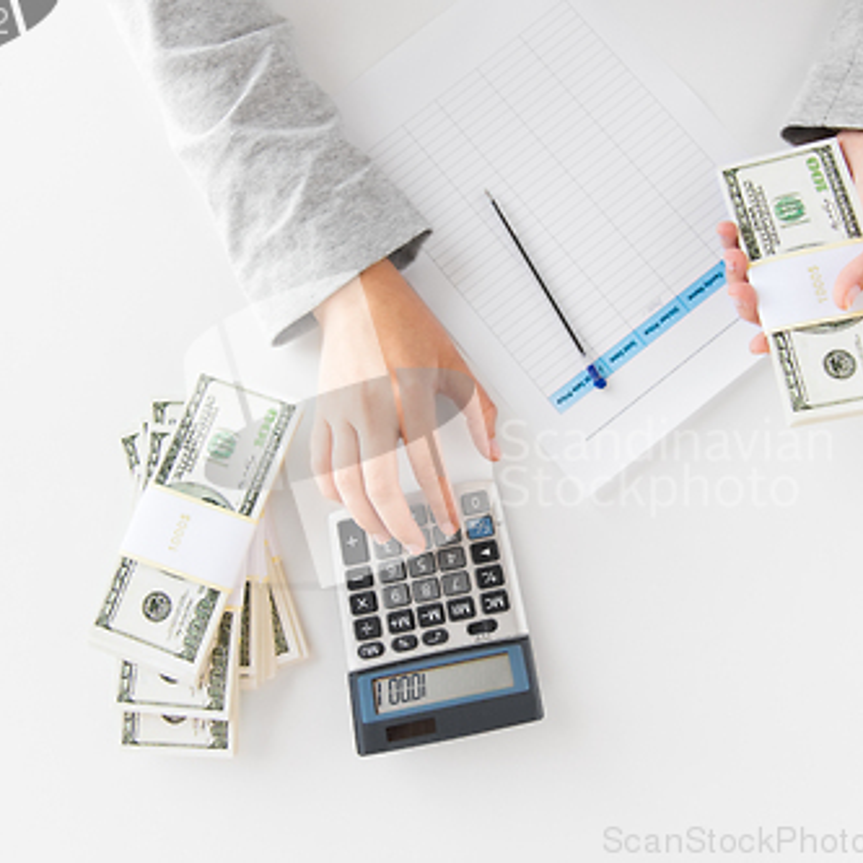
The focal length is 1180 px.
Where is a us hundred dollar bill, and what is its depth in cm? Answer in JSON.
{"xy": [216, 478], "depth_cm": 63.9}
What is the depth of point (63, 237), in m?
0.692
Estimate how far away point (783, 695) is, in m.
0.638
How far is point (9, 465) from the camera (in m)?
0.675
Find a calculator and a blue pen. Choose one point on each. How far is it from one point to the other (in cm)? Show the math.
Calculator: pixel (434, 628), depth ≈ 63.9 cm
Blue pen: pixel (548, 296), depth ≈ 66.5 cm
Gap in the image plane ≈ 19.4 cm
Depth gap = 66.5 − 63.9 = 2.6 cm
Distance = √(gap in the image plane² + depth gap²) = √(19.4² + 2.6²) = 19.6 cm
